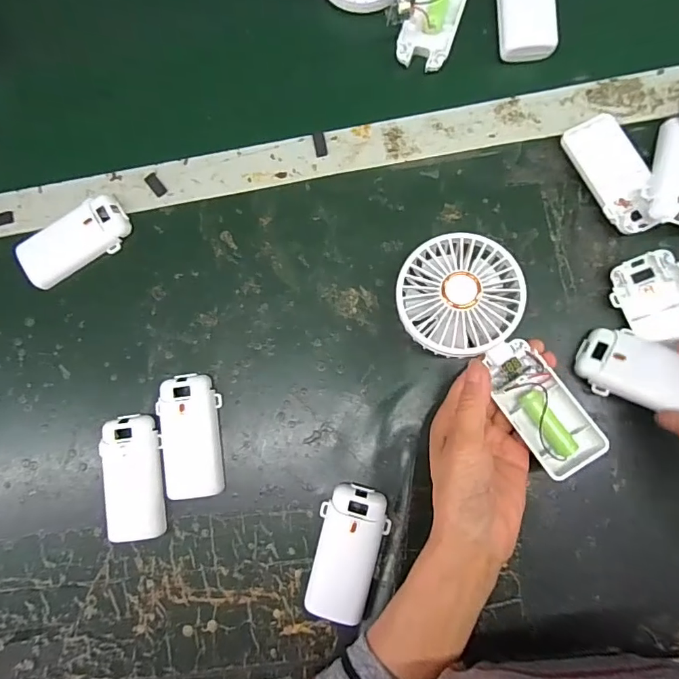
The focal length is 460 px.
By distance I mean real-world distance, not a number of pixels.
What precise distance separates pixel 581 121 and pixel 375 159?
0.168 metres

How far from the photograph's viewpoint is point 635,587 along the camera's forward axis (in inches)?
13.01

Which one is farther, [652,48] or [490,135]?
[652,48]

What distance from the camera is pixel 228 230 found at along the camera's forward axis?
39.2 cm

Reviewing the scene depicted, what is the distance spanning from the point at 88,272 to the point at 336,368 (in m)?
0.228

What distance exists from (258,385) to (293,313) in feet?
0.212

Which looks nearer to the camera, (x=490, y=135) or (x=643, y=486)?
(x=643, y=486)

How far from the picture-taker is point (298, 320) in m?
0.377

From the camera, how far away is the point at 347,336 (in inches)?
14.66

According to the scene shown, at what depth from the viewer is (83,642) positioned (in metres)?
0.362

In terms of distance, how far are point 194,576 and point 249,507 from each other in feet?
0.220

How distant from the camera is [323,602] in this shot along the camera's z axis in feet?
1.109

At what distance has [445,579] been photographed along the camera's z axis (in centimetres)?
28.2

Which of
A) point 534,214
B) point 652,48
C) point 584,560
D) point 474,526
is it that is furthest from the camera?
point 652,48

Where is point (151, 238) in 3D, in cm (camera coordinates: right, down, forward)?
(-16.0, -8.6, 39.6)

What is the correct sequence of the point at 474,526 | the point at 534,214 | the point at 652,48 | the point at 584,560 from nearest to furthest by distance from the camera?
the point at 474,526 < the point at 584,560 < the point at 534,214 < the point at 652,48

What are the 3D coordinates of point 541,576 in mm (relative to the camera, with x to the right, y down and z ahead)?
(146, 171, 336)

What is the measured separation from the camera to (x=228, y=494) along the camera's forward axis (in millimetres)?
364

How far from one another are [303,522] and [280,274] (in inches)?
7.72

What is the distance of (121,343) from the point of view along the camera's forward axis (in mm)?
385

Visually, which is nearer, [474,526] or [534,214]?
[474,526]

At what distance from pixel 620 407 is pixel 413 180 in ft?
0.781

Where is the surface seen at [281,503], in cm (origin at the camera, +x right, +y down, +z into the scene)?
(-4.5, 12.7, 35.9)
